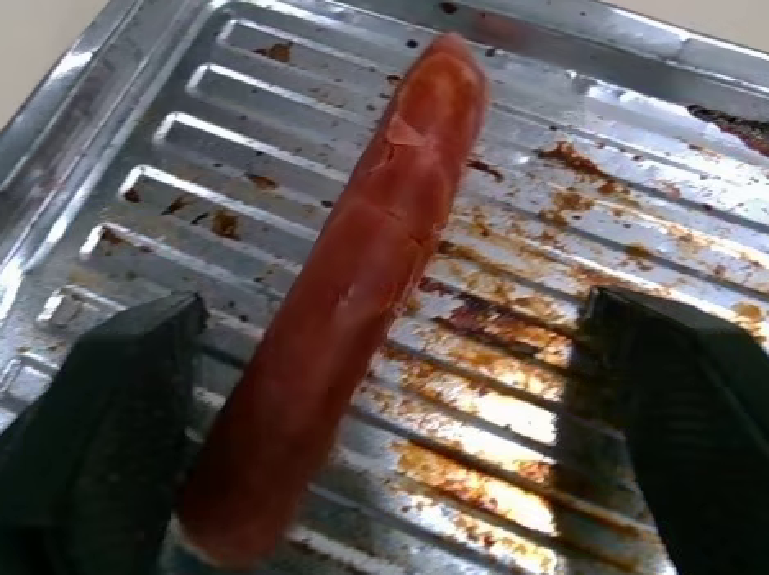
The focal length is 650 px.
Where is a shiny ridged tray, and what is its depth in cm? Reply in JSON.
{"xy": [709, 176], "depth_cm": 12.4}
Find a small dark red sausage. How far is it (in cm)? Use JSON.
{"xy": [350, 295], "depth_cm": 9.5}
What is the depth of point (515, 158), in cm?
12.8
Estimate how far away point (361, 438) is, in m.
0.101
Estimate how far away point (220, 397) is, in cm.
10.6
